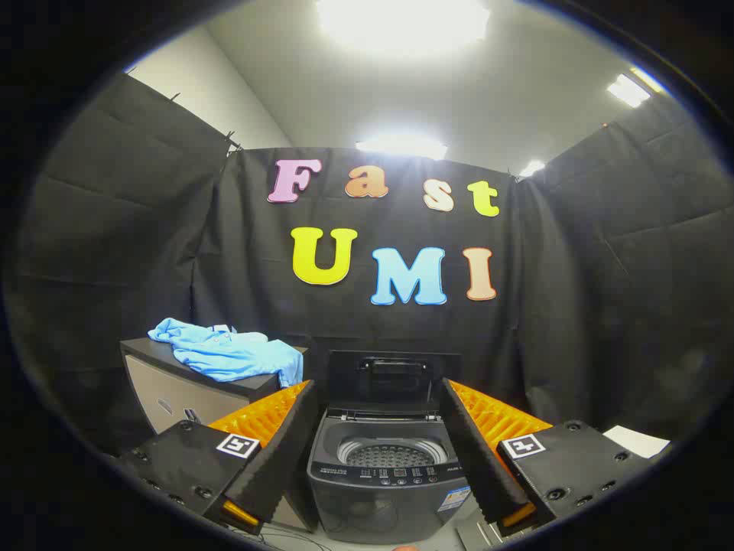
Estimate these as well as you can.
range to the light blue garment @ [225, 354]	0.412 meters
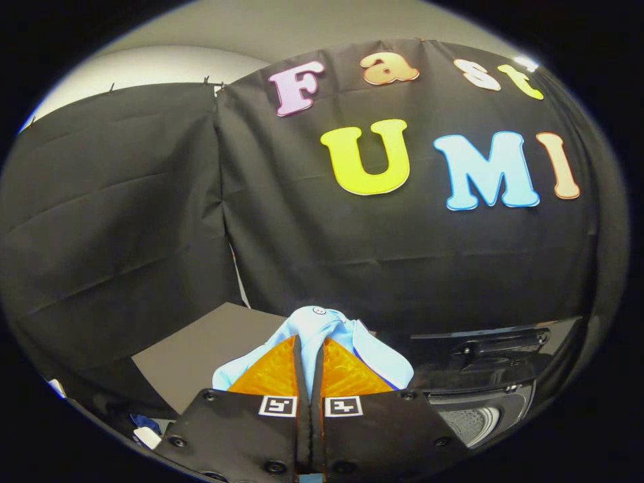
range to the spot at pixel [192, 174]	0.773 meters
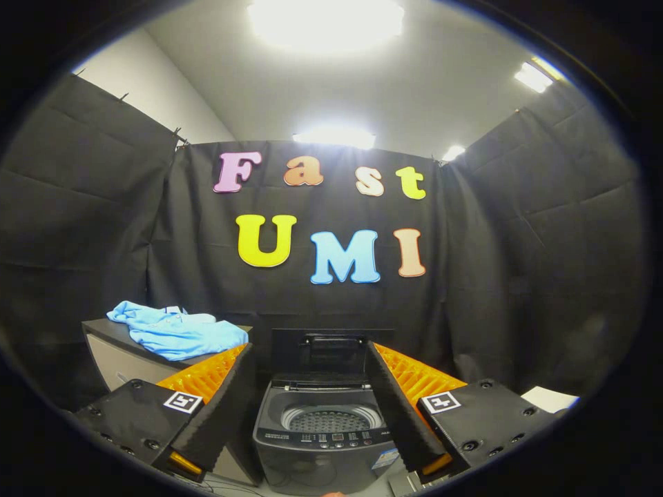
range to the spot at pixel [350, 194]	1.246 meters
